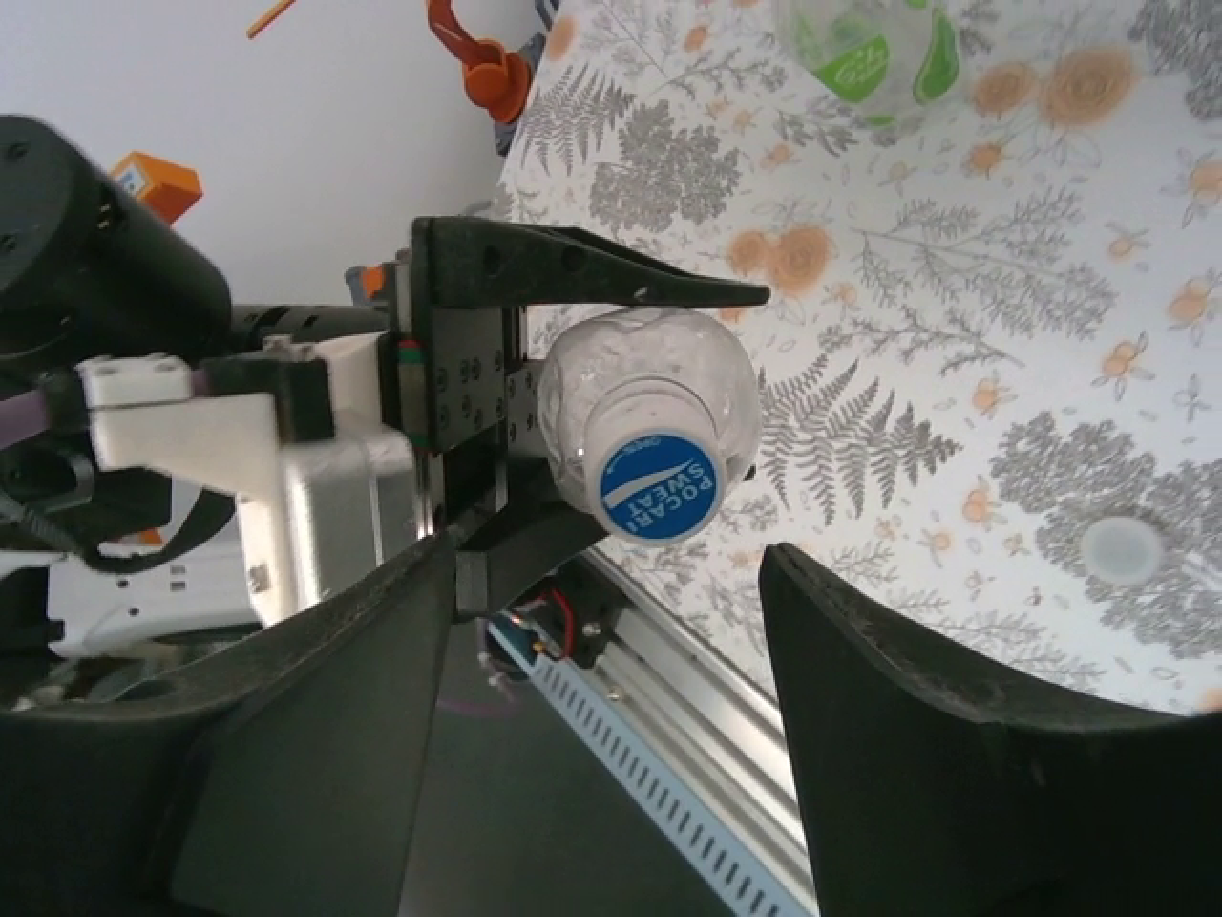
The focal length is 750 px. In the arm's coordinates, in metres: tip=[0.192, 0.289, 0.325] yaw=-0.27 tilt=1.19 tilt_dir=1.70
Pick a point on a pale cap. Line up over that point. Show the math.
Pale cap: at (1121, 549)
Spot straight below the gripper: (1056, 568)
Error right in the image: about 0.028 m
Error up in the image: about 0.009 m
Image right, in the arm's axes = (cos(yaw), sin(yaw)) = (cos(-0.27), sin(-0.27)) = (0.964, -0.267)
Image up, in the arm's axes = (-sin(yaw), cos(yaw)) = (0.267, 0.964)
Move = error right * image right + error up * image up = 0.028 * (0.964, -0.267) + 0.009 * (0.267, 0.964) = (0.029, 0.001) m
Goal = tip + move = (0.192, 0.289) + (0.029, 0.001) = (0.221, 0.290) m
Distance to move = sqrt(0.029^2 + 0.001^2) = 0.029 m
Lined up before the move (within 0.02 m)? 0.029 >= 0.02, so no
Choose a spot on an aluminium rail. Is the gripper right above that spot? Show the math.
Aluminium rail: at (707, 736)
Spot straight below the gripper: (1056, 568)
Error right in the image: about -0.220 m
Error up in the image: about -0.111 m
Image right, in the arm's axes = (cos(yaw), sin(yaw)) = (cos(-0.27), sin(-0.27)) = (0.964, -0.267)
Image up, in the arm's axes = (-sin(yaw), cos(yaw)) = (0.267, 0.964)
Move = error right * image right + error up * image up = -0.220 * (0.964, -0.267) + (-0.111) * (0.267, 0.964) = (-0.242, -0.048) m
Goal = tip + move = (0.192, 0.289) + (-0.242, -0.048) = (-0.050, 0.241) m
Distance to move = sqrt((-0.242)^2 + (-0.048)^2) = 0.247 m
Lined up (within 0.02 m)? 0.247 >= 0.02, so no
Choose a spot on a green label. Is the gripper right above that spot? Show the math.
Green label: at (867, 48)
Spot straight below the gripper: (1056, 568)
Error right in the image: about -0.037 m
Error up in the image: about 0.251 m
Image right, in the arm's axes = (cos(yaw), sin(yaw)) = (cos(-0.27), sin(-0.27)) = (0.964, -0.267)
Image up, in the arm's axes = (-sin(yaw), cos(yaw)) = (0.267, 0.964)
Move = error right * image right + error up * image up = -0.037 * (0.964, -0.267) + 0.251 * (0.267, 0.964) = (0.031, 0.252) m
Goal = tip + move = (0.192, 0.289) + (0.031, 0.252) = (0.223, 0.541) m
Distance to move = sqrt(0.031^2 + 0.252^2) = 0.254 m
Lined up (within 0.02 m)? 0.254 >= 0.02, so no
